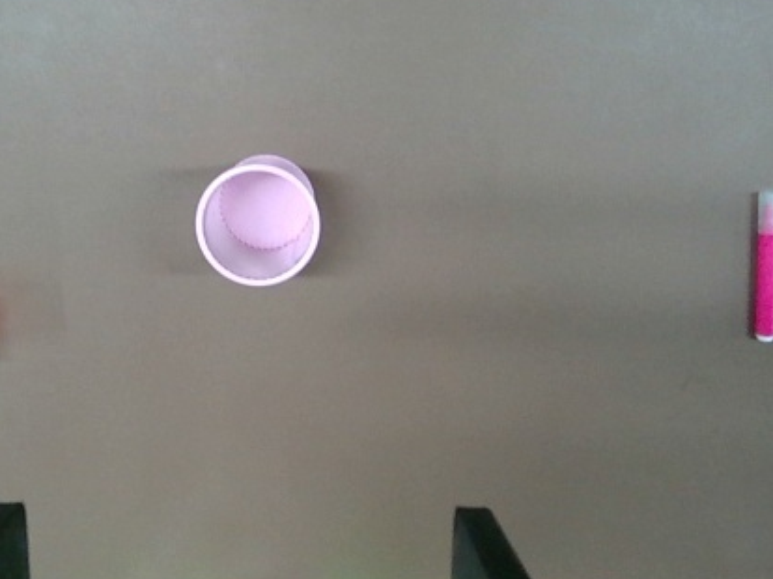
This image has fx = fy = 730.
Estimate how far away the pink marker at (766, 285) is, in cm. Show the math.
Real span ~ 13.0 cm
Opposite edges: (765, 341), (770, 191)
Span in pixels = sqrt((770 - 765)**2 + (341 - 191)**2) = 150 px
Distance = focal length * real span / span in pixels = 730 * 13.0 / 150 = 63.3 cm
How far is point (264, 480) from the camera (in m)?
0.691
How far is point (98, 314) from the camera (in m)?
0.656
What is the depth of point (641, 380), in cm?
64.9
